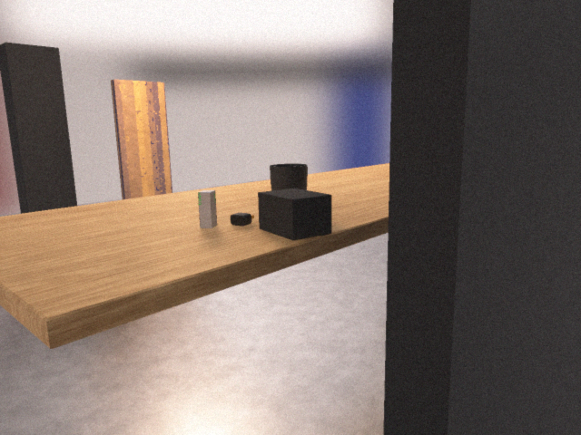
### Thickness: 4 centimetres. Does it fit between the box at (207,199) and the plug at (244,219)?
No.

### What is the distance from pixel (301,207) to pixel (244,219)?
14 centimetres.

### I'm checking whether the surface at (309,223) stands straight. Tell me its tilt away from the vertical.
0°.

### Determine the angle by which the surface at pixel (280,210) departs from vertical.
0°.

